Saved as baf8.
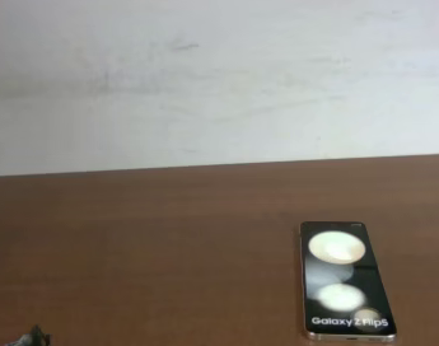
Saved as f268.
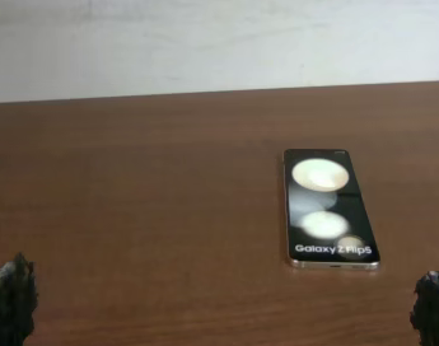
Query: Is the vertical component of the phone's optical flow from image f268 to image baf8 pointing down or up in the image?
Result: Down
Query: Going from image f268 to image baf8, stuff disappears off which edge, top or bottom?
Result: Bottom
